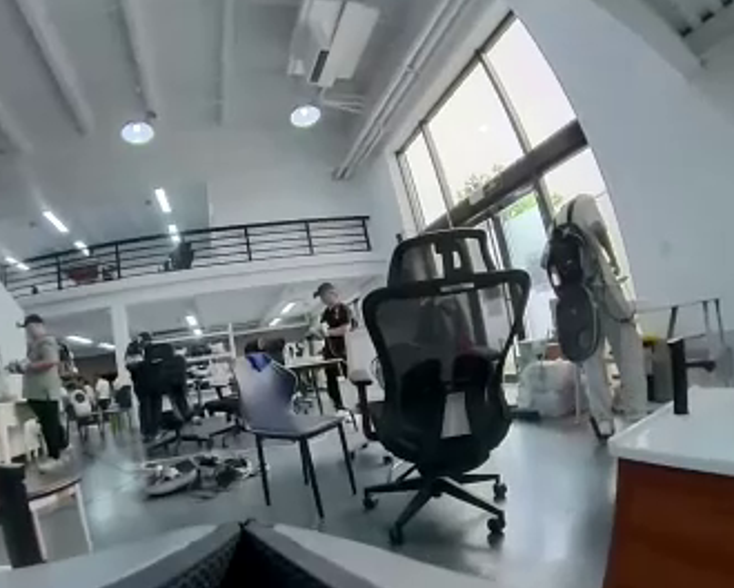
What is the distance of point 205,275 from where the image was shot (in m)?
5.219

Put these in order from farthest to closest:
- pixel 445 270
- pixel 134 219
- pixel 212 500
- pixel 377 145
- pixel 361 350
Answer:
pixel 377 145 → pixel 134 219 → pixel 361 350 → pixel 212 500 → pixel 445 270

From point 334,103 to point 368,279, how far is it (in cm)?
344.5

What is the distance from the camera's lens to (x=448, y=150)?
5649 millimetres

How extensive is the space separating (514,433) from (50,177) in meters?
7.406

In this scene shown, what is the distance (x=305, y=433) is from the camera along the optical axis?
1.396 metres

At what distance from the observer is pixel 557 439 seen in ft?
7.140

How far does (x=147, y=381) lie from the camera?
2.429 m

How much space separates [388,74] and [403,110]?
2.093ft

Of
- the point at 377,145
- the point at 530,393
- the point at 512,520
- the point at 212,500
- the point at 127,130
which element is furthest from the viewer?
the point at 377,145

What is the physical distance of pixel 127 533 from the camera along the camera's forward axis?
1054 millimetres

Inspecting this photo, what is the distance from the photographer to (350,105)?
6.021 m

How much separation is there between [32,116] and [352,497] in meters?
6.863

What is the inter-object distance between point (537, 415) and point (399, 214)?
4.313 metres

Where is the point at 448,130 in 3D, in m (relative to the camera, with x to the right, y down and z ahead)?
(1.413, -2.654, 5.582)

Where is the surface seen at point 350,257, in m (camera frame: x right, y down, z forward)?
(-0.313, -0.727, 6.781)

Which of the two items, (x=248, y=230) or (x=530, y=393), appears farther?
(x=248, y=230)

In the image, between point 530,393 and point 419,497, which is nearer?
point 419,497

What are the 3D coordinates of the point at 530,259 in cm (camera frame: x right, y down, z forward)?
(213.9, -47.6, 452.3)

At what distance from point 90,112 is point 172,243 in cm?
274.0

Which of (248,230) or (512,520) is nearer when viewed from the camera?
(512,520)

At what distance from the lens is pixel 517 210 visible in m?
4.676

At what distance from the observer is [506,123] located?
4.581 metres
